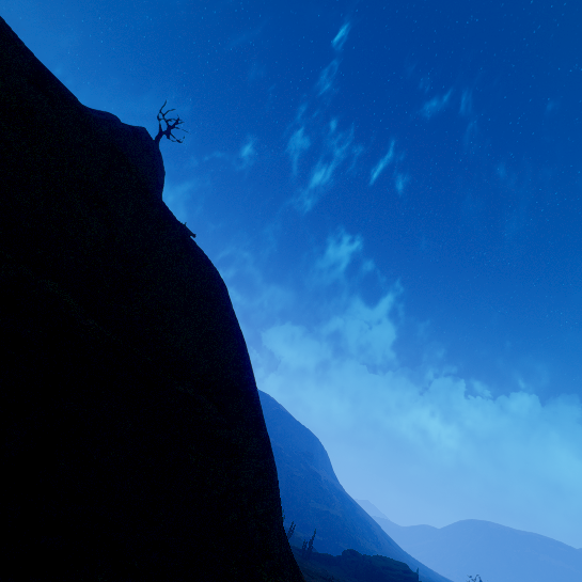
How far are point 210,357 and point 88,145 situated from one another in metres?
8.44

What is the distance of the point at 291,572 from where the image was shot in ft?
32.0

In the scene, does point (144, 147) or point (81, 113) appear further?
point (144, 147)

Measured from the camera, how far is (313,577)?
30.0 meters

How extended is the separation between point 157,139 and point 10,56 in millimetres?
19434

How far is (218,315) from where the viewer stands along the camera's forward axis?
15.1m

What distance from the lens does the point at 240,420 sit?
12.1m

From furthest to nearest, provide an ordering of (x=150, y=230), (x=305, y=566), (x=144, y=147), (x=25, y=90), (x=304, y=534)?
(x=304, y=534) > (x=305, y=566) > (x=144, y=147) > (x=150, y=230) > (x=25, y=90)

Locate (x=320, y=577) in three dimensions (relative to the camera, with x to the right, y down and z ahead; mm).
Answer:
(3064, 29642, 33607)

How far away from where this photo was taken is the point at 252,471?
35.4 ft

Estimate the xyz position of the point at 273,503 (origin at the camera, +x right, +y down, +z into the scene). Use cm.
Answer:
(-59, 731, 1128)

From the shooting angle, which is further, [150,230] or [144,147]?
[144,147]

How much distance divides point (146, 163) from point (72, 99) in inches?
411

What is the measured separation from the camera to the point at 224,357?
46.7 ft

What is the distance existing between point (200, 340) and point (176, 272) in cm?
316

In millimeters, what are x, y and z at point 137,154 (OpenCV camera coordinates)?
(-9522, -8350, 21631)

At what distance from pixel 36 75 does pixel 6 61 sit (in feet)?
4.63

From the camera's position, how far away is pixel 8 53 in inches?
356

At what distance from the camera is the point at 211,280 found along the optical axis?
15.7 meters

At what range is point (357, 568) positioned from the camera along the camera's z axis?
2036 inches

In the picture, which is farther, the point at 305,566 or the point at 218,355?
the point at 305,566

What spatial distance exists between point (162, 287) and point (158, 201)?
4.39m

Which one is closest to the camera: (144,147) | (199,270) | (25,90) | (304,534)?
(25,90)
